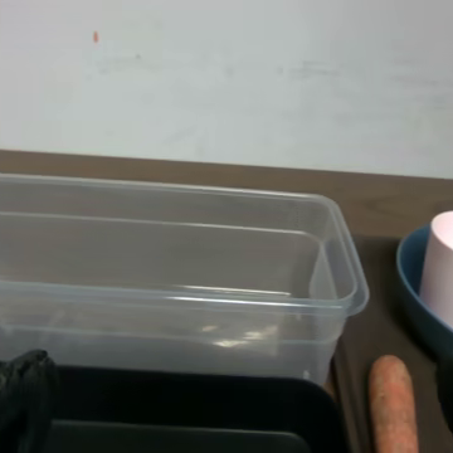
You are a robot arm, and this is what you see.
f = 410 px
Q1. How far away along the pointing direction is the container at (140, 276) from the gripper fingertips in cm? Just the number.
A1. 23.5

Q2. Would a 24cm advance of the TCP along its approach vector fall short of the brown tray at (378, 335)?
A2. No

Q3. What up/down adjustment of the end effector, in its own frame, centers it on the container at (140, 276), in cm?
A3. down: 12.6

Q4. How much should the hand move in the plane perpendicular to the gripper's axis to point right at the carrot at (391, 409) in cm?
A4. right: 8.8, down: 13.4

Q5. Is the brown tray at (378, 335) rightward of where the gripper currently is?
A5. Yes

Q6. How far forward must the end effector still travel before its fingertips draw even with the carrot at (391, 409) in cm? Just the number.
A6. 10.1

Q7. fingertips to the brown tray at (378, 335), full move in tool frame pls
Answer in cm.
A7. right: 10.7, down: 15.0, forward: 18.6

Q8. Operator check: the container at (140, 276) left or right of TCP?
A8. left

